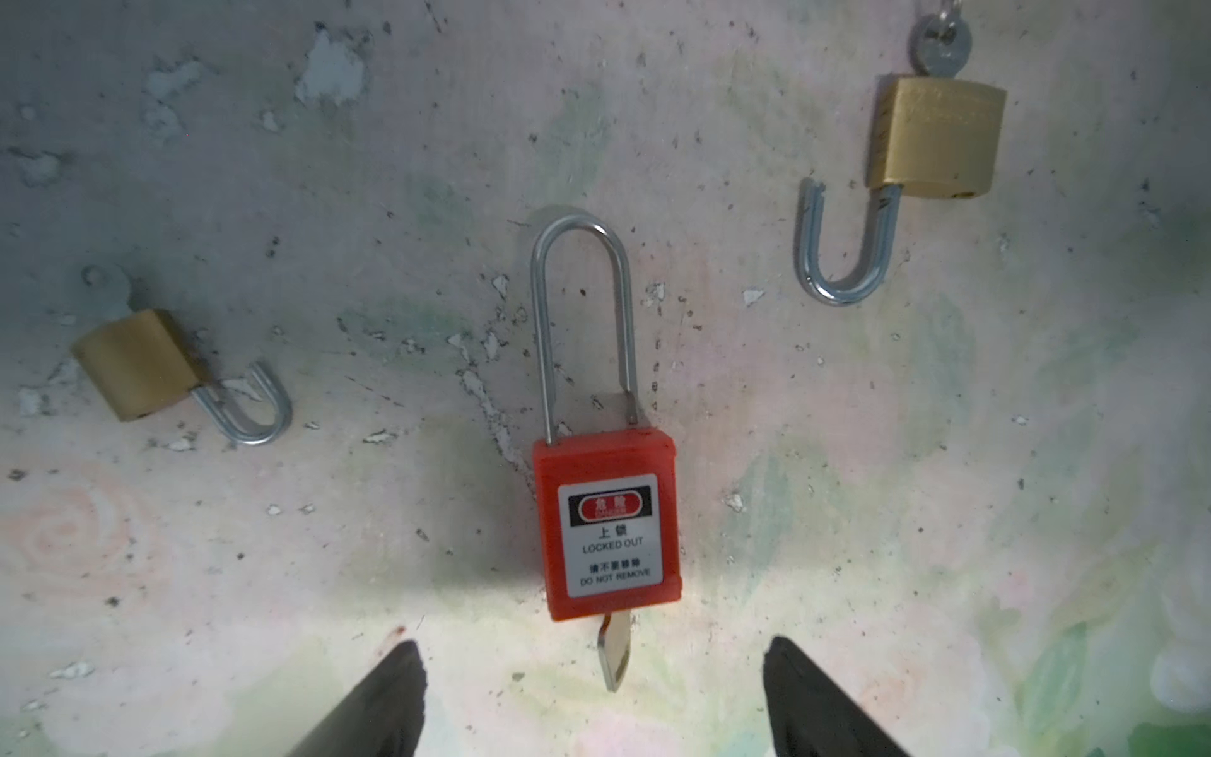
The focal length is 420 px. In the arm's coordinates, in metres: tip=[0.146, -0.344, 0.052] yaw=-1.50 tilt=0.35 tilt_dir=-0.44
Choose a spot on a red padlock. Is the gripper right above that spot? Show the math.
Red padlock: pixel (603, 477)
Spot straight below the gripper: (571, 602)
Offset right in the image ≈ 0.008 m
Offset up in the image ≈ 0.032 m
Image right, in the arm's axes = (cos(yaw), sin(yaw)) = (cos(-1.50), sin(-1.50)) = (0.071, -0.997)
Image up, in the arm's axes = (-sin(yaw), cos(yaw)) = (0.997, 0.071)
Move = offset right × image right + offset up × image up = 0.008 × (0.071, -0.997) + 0.032 × (0.997, 0.071) = (0.032, -0.006) m
Goal = tip + move = (0.146, -0.344) + (0.032, -0.006) = (0.178, -0.350) m
Distance to move = √(0.032² + (-0.006)²) = 0.033 m
Lined up (within 0.02 m)? 0.033 ≥ 0.02, so no
